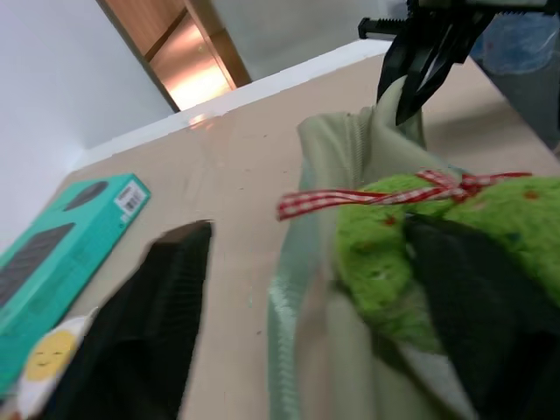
The distance from the green plush keychain at pixel <394, 237> to point <359, 116> is 5 inches.
From where the picture was taken, point <385, 232> is about 4 inches away.
For point <360, 241> versus point <359, 116>, the deeper object is point <359, 116>.
Of the green plush keychain at pixel <394, 237> and point <37, 266>, the one with the larger depth is point <37, 266>.
Of point <455, 354> and point <398, 286>, the more distant from the viewpoint is point <398, 286>.
